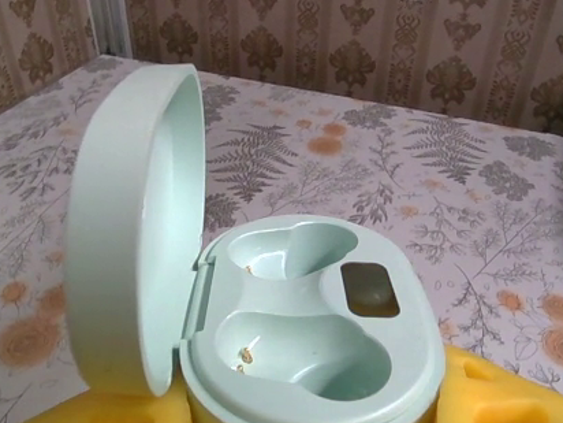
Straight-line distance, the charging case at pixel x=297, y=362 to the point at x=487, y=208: 491 mm.
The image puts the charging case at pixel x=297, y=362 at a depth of 83 mm.
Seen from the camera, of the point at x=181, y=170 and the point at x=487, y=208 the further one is the point at x=487, y=208.
